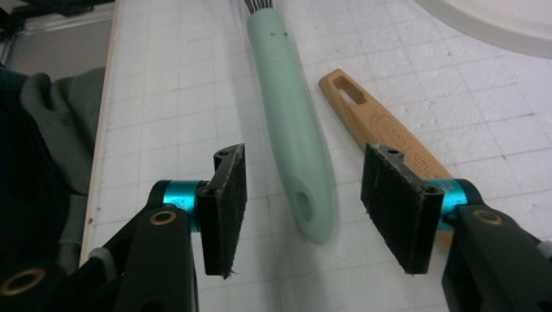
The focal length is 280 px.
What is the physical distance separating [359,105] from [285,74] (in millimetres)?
40

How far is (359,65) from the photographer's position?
0.169 metres

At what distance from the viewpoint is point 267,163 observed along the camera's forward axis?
0.498 ft

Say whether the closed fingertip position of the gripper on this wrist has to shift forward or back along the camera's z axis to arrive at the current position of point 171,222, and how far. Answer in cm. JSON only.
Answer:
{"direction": "back", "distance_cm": 4.6}

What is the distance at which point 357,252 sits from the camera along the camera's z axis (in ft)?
0.421

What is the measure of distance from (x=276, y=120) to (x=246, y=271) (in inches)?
2.85

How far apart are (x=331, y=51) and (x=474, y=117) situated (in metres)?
0.088

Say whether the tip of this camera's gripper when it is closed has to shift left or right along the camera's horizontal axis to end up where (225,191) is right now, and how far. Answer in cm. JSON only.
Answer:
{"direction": "left", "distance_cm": 2.2}

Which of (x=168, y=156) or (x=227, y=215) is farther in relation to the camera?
(x=168, y=156)

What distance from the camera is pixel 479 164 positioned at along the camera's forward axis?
5.38 inches

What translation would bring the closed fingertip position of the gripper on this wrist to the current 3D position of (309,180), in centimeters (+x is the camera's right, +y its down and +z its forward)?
(0.6, 0.2, 1.2)

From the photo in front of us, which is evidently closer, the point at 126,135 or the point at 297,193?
the point at 297,193

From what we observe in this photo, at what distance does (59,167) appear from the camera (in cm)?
25.1

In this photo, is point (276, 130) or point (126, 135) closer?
point (276, 130)

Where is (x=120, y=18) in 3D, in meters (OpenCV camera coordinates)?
(-0.120, -0.107, 0.217)

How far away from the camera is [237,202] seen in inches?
3.38

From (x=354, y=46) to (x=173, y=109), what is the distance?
11.9cm

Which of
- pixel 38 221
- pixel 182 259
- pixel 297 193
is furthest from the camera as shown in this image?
pixel 38 221

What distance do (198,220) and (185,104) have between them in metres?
0.118

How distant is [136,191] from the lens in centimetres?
15.6

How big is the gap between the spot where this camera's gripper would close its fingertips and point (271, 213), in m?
0.037

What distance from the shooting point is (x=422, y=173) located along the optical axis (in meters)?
0.114

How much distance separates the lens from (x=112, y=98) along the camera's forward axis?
185 millimetres

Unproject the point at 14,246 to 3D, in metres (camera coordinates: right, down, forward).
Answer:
(-0.191, 0.066, 0.206)

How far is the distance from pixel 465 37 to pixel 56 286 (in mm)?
215

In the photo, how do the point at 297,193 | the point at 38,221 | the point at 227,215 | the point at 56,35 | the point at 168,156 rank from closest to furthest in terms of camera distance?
the point at 227,215 → the point at 297,193 → the point at 168,156 → the point at 38,221 → the point at 56,35

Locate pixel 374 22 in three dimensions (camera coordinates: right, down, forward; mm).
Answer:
(64, -86, 181)
